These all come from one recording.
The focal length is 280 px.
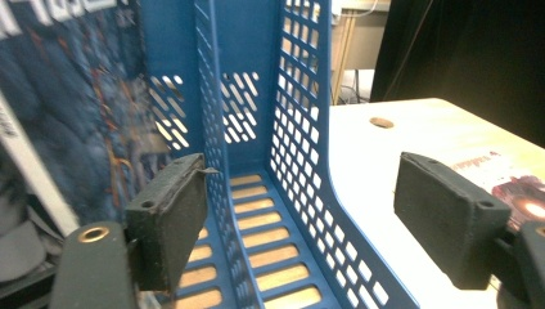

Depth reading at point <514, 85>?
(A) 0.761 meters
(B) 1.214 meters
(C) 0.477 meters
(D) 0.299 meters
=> B
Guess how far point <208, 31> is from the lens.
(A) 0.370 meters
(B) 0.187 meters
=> B
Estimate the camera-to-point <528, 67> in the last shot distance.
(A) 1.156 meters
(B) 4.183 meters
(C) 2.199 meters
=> A
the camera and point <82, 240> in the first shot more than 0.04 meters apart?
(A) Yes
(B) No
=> A
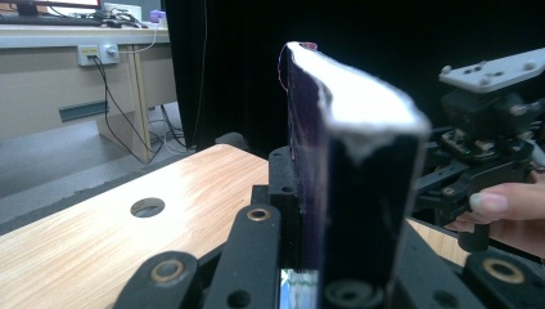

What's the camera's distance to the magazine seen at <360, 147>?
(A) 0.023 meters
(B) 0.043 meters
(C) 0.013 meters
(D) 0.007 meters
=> B
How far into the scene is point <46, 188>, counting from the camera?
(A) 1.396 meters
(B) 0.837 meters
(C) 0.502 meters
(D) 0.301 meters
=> A
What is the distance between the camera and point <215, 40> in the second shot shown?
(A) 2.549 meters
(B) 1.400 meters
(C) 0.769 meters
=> B
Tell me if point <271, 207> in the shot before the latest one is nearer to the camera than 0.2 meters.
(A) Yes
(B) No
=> B
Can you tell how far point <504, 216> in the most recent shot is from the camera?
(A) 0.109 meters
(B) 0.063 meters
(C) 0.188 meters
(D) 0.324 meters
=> C
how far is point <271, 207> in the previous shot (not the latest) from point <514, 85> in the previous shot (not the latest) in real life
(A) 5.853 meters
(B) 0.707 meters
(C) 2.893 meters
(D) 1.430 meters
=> D
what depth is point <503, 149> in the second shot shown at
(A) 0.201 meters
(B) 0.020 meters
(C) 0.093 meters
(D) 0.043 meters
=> A
